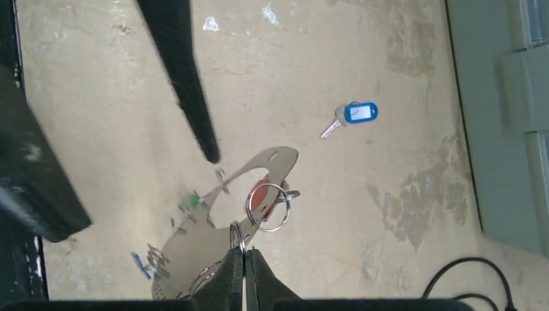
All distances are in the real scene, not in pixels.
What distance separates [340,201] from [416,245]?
0.134 meters

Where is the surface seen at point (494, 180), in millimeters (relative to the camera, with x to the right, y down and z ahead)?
(287, 33, 511)

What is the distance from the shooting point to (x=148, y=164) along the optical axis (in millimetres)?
372

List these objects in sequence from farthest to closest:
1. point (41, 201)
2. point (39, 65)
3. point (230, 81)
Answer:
1. point (230, 81)
2. point (39, 65)
3. point (41, 201)

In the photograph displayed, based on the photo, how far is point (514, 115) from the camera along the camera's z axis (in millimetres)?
457

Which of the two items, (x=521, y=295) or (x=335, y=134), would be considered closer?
(x=335, y=134)

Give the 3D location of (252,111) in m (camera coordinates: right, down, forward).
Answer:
(-0.025, -0.048, 0.417)

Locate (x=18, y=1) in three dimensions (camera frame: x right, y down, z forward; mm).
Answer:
(-229, -139, 329)

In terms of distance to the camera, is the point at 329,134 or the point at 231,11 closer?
the point at 231,11

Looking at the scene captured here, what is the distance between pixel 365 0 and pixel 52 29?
0.353m

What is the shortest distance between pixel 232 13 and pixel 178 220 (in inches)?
8.90

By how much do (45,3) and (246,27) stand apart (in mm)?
195

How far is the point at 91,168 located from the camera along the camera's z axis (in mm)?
351

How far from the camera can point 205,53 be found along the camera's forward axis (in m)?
0.397

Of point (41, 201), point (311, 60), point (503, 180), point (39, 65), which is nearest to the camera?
point (41, 201)

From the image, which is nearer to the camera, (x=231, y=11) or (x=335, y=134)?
(x=231, y=11)

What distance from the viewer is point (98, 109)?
0.354 meters

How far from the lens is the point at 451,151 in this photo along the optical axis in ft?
1.754

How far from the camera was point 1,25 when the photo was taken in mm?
321

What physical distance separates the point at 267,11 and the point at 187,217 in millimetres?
241

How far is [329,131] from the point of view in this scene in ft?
1.494

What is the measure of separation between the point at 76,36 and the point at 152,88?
8.3 cm

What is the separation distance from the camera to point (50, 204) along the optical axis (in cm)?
9.4
